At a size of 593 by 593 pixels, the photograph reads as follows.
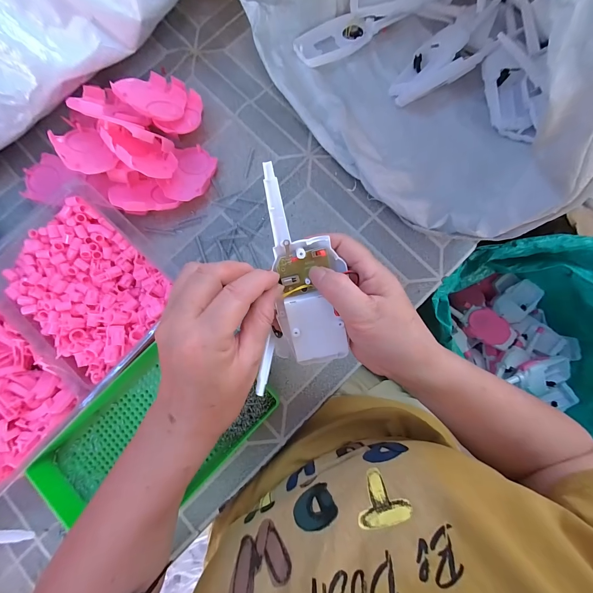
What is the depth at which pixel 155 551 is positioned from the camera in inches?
8.50

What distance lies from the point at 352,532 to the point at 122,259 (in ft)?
1.152

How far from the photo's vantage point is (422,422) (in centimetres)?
34.7

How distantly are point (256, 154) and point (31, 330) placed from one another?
0.339 m

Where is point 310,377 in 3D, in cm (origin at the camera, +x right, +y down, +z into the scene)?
(1.7, 9.8, 34.1)

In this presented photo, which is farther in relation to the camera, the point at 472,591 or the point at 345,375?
the point at 345,375

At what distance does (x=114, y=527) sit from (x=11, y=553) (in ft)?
0.825

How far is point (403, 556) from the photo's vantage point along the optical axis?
6.69 inches

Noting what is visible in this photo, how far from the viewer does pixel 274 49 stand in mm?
380

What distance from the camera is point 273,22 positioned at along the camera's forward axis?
37.5 cm

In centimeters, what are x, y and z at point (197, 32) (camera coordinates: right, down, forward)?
(-14.6, -38.9, 41.4)

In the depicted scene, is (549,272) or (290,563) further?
(549,272)

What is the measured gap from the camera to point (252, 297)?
192 mm

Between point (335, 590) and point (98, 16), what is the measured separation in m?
0.562

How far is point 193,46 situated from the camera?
410mm

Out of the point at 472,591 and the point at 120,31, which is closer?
the point at 472,591

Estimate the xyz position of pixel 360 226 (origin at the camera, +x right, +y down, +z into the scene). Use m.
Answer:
(0.083, -0.091, 0.366)

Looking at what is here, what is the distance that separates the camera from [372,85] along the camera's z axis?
38.9 cm

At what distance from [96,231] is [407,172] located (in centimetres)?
38.9

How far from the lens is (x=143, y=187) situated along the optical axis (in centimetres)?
36.4

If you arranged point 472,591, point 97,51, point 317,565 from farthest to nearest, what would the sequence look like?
point 97,51
point 317,565
point 472,591

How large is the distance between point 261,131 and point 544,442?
468 millimetres

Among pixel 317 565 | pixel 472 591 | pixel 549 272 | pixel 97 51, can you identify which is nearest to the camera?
pixel 472 591
